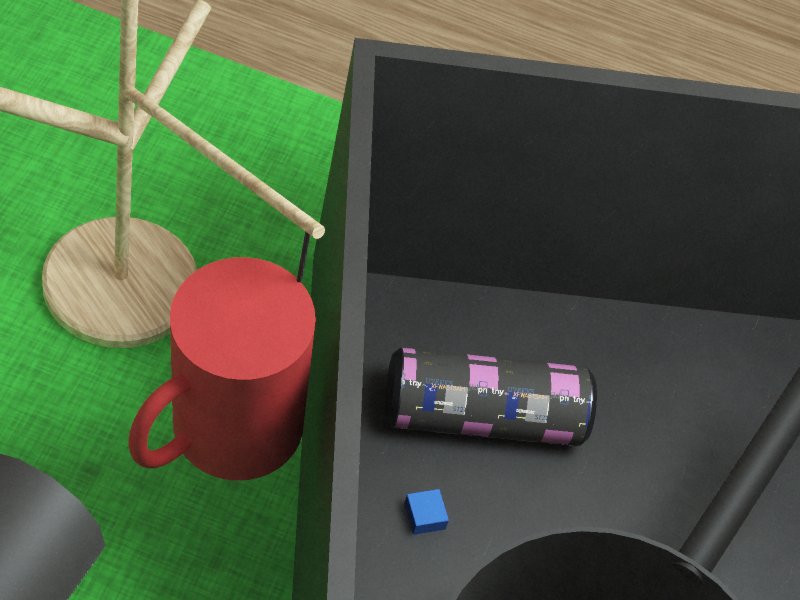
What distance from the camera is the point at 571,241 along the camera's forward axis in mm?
1130

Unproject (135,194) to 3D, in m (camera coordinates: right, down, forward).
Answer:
(-0.190, -0.076, 1.175)

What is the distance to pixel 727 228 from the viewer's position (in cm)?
111.5

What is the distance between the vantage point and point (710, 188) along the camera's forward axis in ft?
3.546

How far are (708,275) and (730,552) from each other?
7.90 inches

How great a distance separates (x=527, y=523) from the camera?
1.065m

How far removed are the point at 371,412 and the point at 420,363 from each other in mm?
59

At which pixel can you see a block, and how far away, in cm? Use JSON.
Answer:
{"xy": [426, 511], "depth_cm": 104.4}

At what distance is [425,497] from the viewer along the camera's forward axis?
1.050 m

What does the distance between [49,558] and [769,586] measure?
0.658 meters

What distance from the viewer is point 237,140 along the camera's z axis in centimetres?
122.0

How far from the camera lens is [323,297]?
102.0cm

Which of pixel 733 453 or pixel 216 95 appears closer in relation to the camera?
pixel 733 453

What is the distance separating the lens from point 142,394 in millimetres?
1080

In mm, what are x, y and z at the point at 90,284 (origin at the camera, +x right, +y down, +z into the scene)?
(-209, -10, 1107)

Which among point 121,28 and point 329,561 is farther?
point 121,28

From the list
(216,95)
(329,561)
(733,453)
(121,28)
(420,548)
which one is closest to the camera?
(329,561)

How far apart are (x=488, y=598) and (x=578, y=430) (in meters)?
0.152
